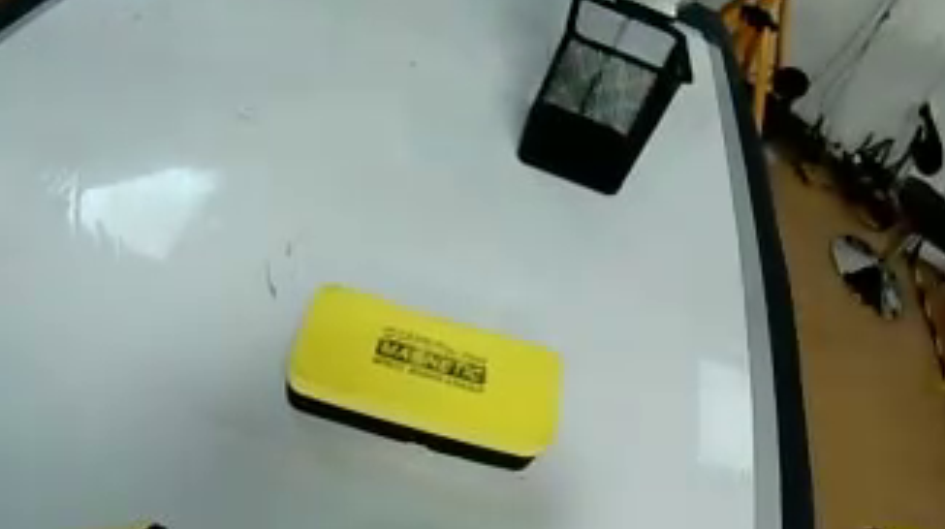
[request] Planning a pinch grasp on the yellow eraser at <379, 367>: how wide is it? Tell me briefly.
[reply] The estimated width of the yellow eraser at <379, 367> is 2.1 inches.
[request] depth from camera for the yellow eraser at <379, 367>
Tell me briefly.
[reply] Looking through the camera, the yellow eraser at <379, 367> is about 9.2 inches away.
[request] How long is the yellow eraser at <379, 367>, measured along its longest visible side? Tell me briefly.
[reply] Lengthwise, the yellow eraser at <379, 367> comes in at around 4.3 inches.
